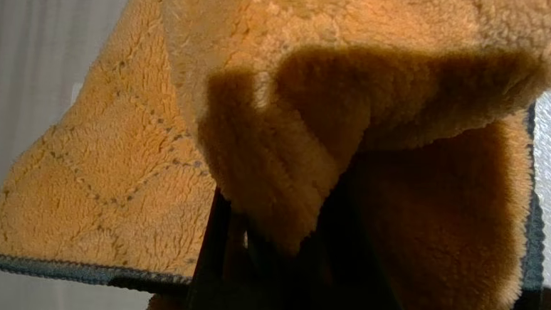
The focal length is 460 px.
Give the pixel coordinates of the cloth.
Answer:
(344, 7)

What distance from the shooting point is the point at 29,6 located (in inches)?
6.94

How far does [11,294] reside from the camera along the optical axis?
18.6cm

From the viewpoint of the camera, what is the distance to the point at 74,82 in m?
0.172

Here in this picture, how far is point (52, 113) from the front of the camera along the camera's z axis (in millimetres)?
175

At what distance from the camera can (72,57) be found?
17.2cm
